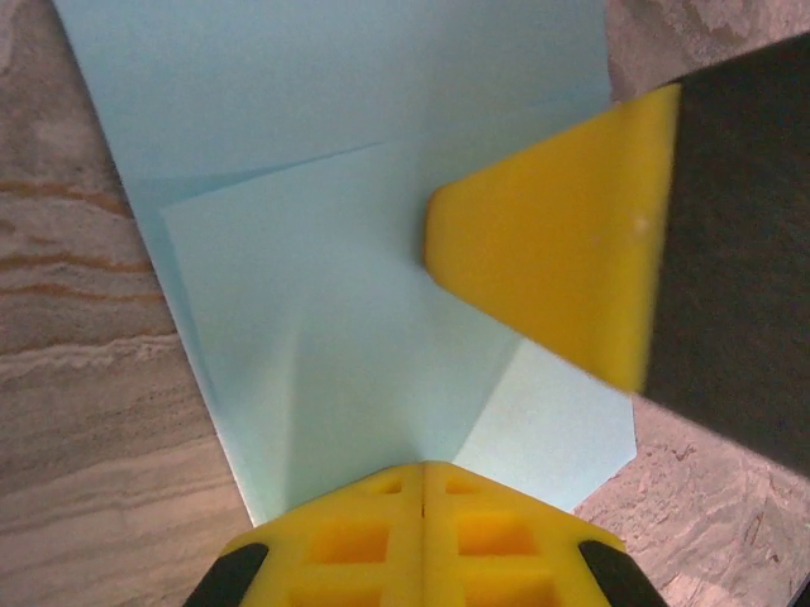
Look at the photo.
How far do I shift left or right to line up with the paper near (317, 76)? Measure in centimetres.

Left by 1.5 cm

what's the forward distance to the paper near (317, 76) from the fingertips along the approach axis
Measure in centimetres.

0.9 cm

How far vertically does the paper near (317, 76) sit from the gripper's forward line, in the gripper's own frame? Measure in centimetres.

Up by 7.1 cm

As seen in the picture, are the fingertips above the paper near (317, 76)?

No

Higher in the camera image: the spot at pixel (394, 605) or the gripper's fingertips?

The gripper's fingertips

